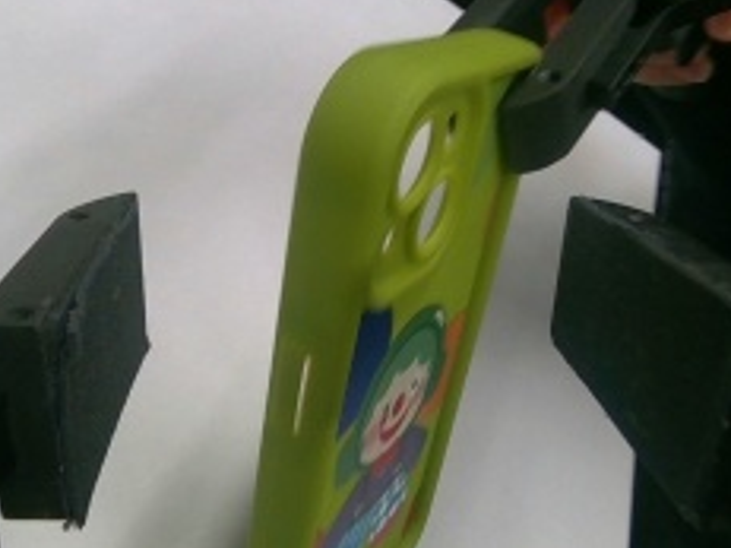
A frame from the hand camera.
pixel of the case ... (384, 331)
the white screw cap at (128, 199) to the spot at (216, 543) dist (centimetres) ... Not in this picture.
